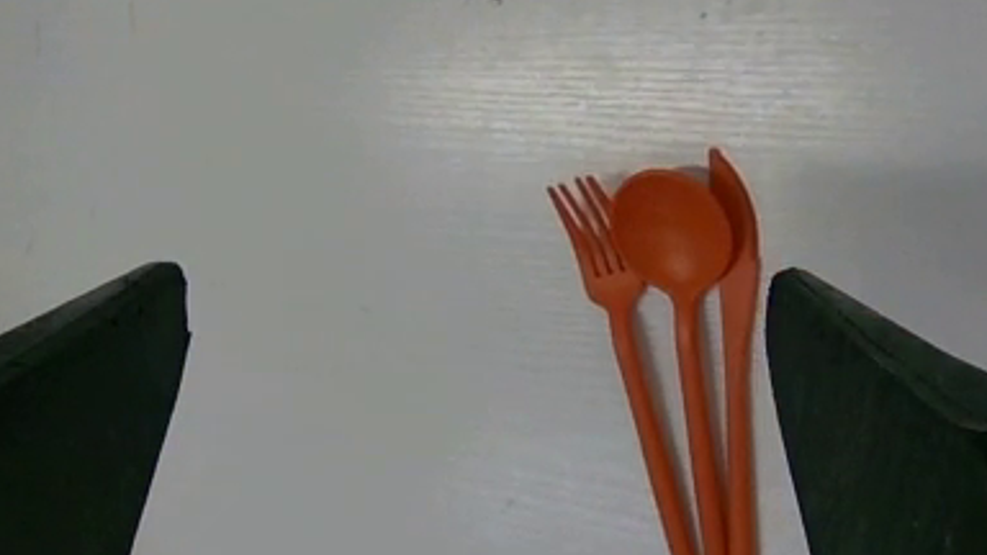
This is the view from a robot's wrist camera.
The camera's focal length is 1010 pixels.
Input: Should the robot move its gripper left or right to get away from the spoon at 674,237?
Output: left
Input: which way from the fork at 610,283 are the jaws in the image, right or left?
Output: left
